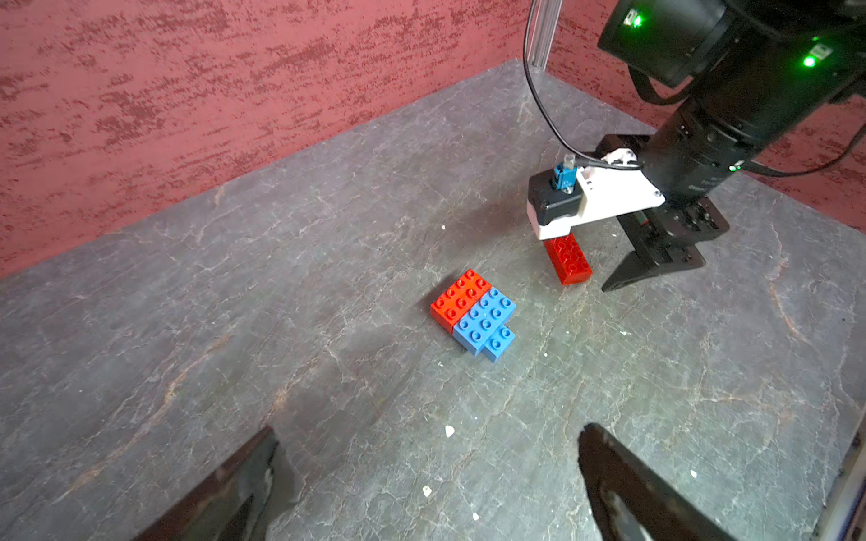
[request] Could you work out how the joined lego block at (491, 312) must move to reach the red lego brick at (452, 305), in terms of the camera's left/right, up/down and forward/back? I need it in inches. Use signs: + is right and up and forward. Answer in JSON.
[reply] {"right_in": -1.5, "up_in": 0.2, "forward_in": 0.3}
[request] How do I get the red lego brick at (452, 305) to the location of the blue brick at (500, 341)? Answer in camera directions: left/right, up/down, forward/back. I need it in inches. Use signs: + is right and up and forward. Answer in JSON.
[reply] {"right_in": 1.9, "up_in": -1.3, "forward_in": -0.1}
